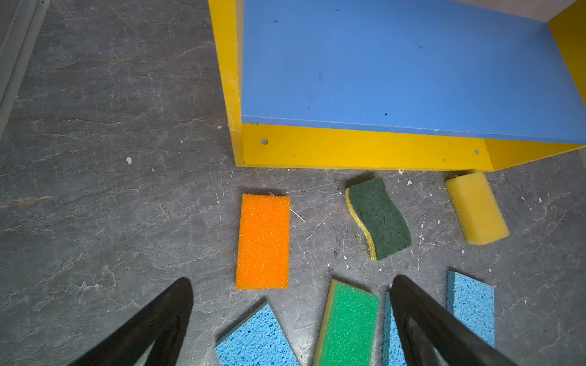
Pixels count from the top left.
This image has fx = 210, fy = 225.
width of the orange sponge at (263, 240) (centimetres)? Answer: 6.8
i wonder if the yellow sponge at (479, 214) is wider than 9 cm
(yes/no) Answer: no
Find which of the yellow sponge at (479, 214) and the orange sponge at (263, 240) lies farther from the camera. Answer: yellow sponge
